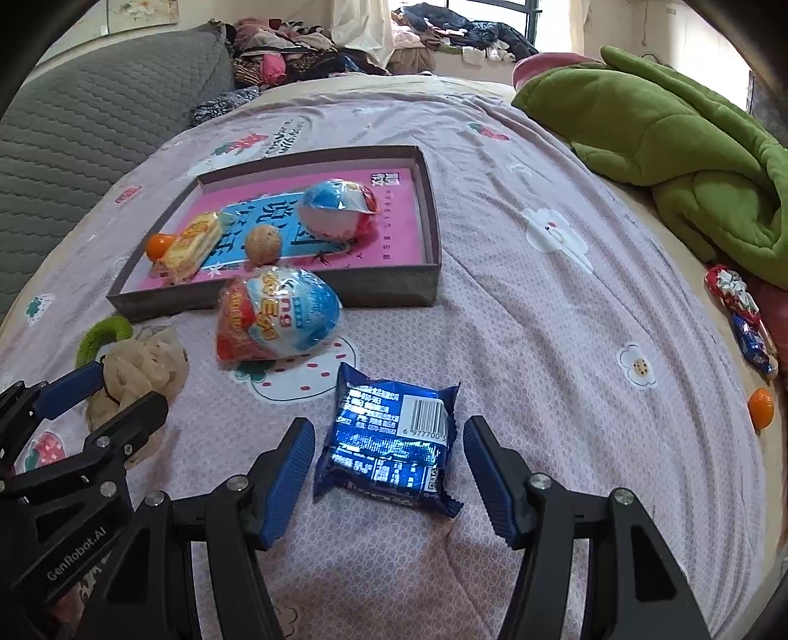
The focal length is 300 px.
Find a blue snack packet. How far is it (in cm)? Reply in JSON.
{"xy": [389, 441], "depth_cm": 12.7}
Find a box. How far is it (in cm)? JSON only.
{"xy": [392, 267], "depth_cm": 18.0}
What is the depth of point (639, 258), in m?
0.225
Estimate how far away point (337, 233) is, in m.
0.213
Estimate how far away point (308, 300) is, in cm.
15.2
